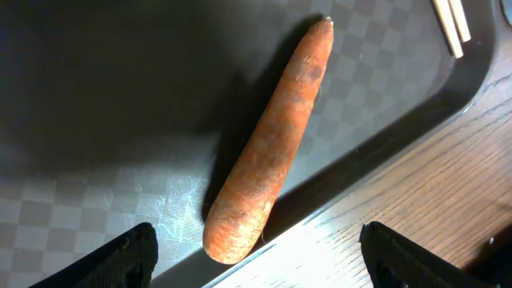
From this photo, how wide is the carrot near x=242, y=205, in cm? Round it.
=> 2 centimeters
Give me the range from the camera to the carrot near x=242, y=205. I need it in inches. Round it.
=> 5 inches
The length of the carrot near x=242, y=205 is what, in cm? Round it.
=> 13 centimeters
